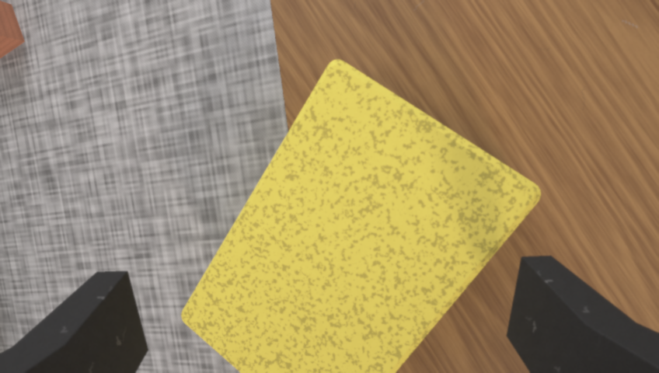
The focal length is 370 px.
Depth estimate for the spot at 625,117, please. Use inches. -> I'd estimate 4.7 inches.
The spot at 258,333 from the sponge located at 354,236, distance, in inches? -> My estimate is 1.9 inches.
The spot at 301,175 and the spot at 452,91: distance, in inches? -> Around 2.6 inches, point to point.
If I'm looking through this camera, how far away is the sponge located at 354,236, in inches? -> Approximately 4.4 inches.
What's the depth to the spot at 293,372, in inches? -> Estimated at 4.8 inches.
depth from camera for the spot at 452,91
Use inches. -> Depth: 5.3 inches.
